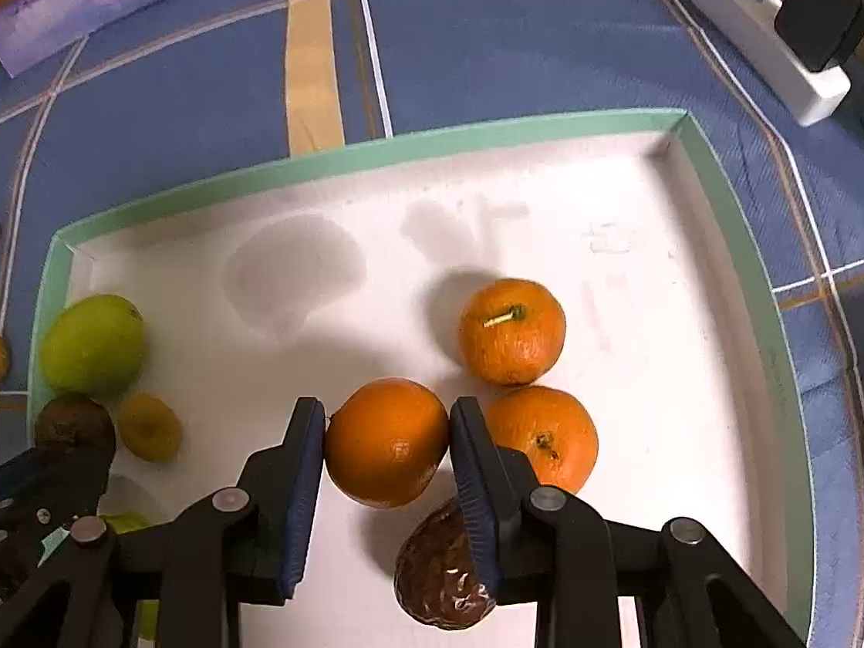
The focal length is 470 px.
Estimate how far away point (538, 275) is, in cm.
17.2
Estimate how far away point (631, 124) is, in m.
0.164
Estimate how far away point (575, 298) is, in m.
0.167
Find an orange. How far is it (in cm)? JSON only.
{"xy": [387, 443], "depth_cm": 10.2}
